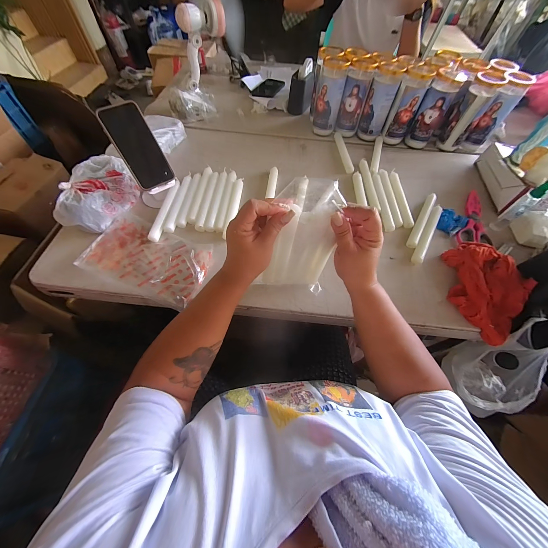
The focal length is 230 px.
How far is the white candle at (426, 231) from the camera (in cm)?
54.2
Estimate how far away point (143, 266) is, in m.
0.47
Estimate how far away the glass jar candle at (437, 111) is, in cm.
67.6
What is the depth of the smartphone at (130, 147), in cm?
49.0
